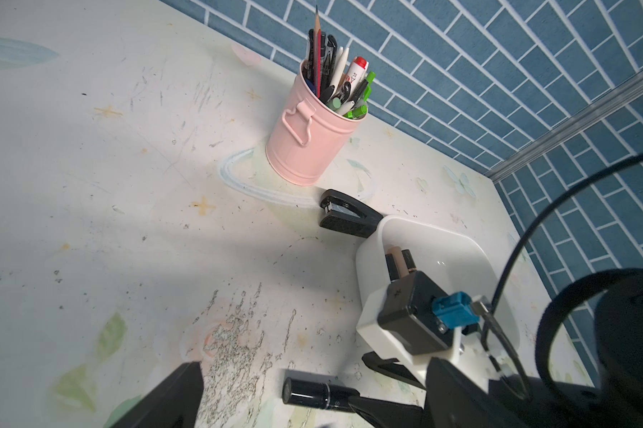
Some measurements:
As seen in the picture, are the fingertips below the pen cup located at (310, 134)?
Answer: Yes.
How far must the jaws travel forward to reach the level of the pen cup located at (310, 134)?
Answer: 0.232 meters.
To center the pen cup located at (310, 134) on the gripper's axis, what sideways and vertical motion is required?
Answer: 0.003 meters left, then 0.053 meters up.
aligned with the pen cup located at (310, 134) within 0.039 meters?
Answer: No.
